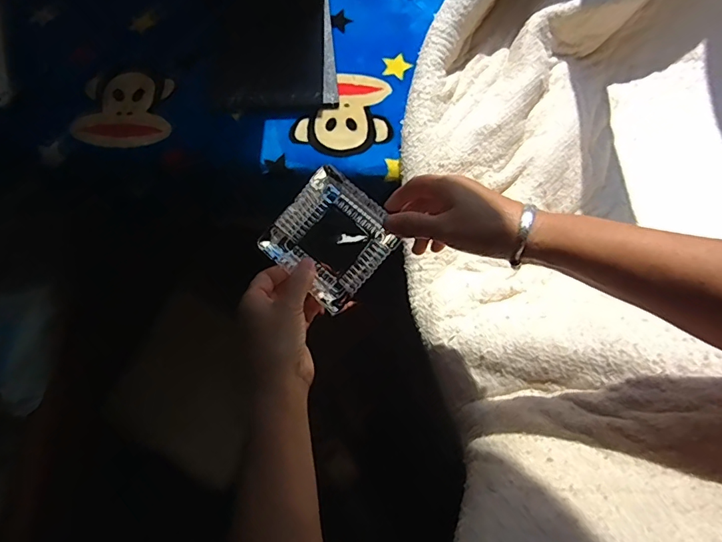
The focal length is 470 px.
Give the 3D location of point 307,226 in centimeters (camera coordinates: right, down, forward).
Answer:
(-5.5, -4.7, 46.3)

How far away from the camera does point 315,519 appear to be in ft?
1.171

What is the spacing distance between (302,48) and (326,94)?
0.086 m

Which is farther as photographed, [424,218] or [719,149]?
[719,149]

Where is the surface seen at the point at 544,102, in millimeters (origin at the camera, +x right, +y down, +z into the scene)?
(243, -228, 629)

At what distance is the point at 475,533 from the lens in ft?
1.273

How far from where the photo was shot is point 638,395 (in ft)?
1.369

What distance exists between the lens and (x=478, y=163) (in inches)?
23.52

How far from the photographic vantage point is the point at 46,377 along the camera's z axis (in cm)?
75.8

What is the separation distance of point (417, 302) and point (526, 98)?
0.984 feet

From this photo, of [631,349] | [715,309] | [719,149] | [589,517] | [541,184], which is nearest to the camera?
[715,309]

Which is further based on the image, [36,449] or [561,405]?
[36,449]

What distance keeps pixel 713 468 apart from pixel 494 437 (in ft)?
0.514

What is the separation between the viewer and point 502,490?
403mm

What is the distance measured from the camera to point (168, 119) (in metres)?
0.612

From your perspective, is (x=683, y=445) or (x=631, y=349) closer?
(x=683, y=445)

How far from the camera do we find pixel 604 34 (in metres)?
0.694

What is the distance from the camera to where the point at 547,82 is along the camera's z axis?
62.8cm

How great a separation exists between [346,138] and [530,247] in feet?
1.120

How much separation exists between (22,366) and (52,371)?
56 millimetres

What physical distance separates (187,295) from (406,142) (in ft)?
2.277

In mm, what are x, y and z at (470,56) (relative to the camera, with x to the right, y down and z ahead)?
(150, -298, 640)

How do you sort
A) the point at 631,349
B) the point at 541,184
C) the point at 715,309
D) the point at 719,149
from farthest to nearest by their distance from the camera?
the point at 719,149
the point at 541,184
the point at 631,349
the point at 715,309
